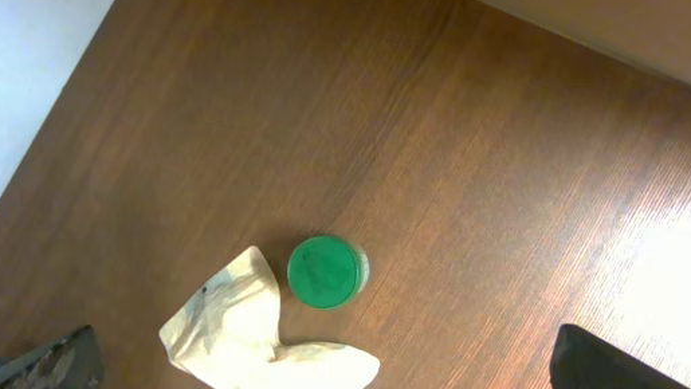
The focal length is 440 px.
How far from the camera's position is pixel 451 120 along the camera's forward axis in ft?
1.56

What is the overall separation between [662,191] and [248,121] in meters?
0.44

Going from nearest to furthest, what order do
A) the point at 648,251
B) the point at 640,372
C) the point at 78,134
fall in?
the point at 640,372
the point at 648,251
the point at 78,134

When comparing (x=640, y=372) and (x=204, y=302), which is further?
(x=204, y=302)

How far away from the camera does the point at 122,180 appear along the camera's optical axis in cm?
53.8

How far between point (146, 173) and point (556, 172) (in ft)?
1.54

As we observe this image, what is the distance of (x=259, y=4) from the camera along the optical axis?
53.2 cm

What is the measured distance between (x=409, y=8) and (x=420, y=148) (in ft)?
0.54

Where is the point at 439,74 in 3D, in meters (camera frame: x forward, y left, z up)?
(0.482, -0.103, 0.133)

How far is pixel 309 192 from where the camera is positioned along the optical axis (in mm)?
493

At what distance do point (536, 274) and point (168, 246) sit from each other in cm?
41.1

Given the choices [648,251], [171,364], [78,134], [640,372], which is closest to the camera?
[640,372]

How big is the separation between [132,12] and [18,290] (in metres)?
0.40

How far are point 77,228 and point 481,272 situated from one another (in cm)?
49.2

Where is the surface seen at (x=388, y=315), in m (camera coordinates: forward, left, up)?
(0.462, -0.045, -0.128)

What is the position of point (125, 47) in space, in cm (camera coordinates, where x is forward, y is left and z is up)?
(56.1, 29.1, 19.5)

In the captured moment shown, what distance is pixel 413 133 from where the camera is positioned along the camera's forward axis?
1.574 ft

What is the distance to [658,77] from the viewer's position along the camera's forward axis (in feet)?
1.45

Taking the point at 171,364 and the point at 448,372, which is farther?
the point at 171,364

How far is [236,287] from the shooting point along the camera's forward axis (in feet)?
1.56

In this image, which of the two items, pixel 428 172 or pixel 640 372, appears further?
pixel 428 172

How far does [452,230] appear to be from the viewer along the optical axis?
46.1 centimetres

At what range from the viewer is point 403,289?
0.46 metres
